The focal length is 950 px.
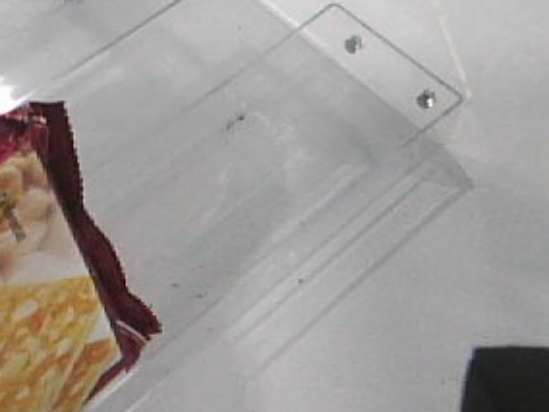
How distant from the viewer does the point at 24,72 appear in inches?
17.76

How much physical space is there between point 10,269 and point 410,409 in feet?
0.559

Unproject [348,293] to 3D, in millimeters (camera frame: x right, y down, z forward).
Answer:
(31, 36, 401)

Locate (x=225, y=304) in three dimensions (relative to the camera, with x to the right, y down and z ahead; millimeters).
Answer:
(-21, 41, 394)

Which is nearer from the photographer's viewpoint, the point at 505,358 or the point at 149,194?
the point at 505,358

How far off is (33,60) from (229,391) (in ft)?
0.634

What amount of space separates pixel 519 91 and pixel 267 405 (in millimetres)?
200

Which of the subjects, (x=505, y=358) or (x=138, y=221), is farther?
(x=138, y=221)

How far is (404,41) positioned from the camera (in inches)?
18.82

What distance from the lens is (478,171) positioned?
0.438m

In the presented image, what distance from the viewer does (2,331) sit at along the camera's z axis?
0.298 m

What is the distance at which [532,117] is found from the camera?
17.97 inches

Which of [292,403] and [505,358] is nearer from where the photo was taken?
[505,358]

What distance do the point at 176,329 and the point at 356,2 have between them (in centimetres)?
20.4

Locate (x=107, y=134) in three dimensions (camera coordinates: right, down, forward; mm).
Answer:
(-78, -33, 437)

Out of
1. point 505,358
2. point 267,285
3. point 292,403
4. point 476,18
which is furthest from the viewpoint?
point 476,18

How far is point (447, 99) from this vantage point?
1.506ft

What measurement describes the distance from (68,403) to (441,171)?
0.651ft

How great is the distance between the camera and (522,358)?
10.7 centimetres

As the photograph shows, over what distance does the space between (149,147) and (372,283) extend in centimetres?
11.9

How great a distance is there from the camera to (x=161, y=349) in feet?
1.249

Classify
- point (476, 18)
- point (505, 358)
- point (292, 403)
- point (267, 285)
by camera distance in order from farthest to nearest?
1. point (476, 18)
2. point (267, 285)
3. point (292, 403)
4. point (505, 358)

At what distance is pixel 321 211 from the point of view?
0.422 m
